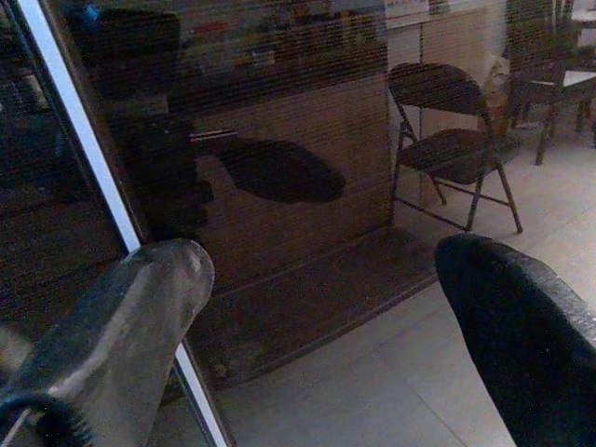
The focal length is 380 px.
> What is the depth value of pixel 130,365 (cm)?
About 6.2 centimeters
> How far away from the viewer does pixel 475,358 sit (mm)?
About 85 millimeters
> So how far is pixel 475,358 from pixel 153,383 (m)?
About 0.069 meters
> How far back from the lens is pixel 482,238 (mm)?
About 97 millimeters
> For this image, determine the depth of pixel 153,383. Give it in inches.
About 2.7 inches
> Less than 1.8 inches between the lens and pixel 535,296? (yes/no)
No
